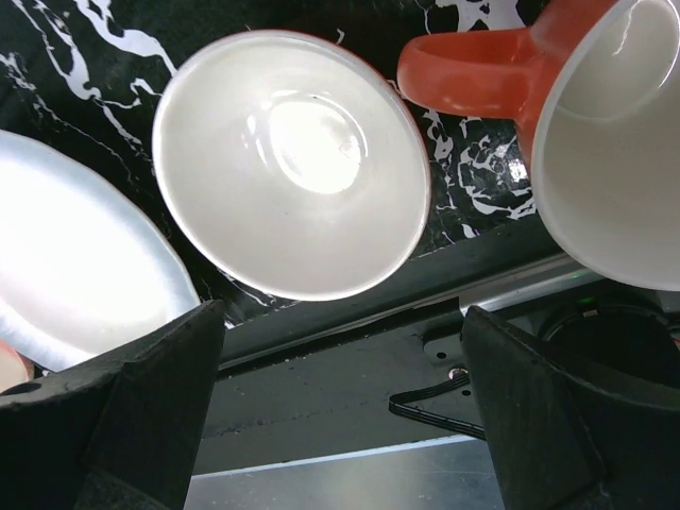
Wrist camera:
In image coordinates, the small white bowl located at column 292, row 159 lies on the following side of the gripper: left.
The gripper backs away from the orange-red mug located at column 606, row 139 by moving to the left.
